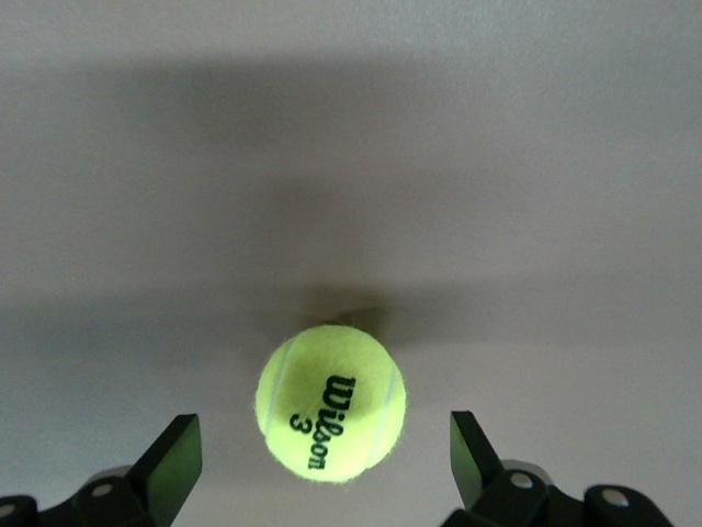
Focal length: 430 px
- distance left right from fingers to the yellow-green tennis ball? Measure in cm.
= right by 0.2
- Vertically, in the gripper's view, how far is the yellow-green tennis ball from the jaws' center line? Measure in cm.
= up by 0.8
